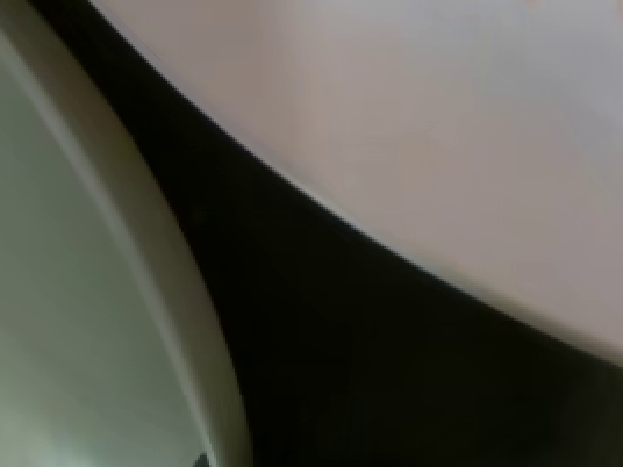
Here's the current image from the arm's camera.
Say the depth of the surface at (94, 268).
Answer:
about 10.1 centimeters
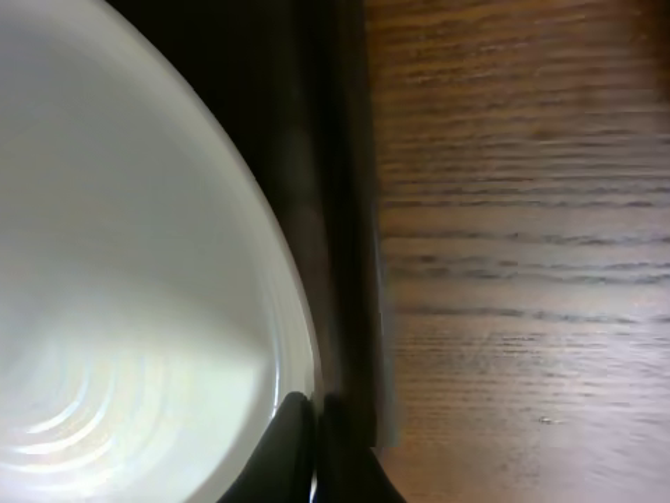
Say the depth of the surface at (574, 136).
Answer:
about 9.3 centimeters
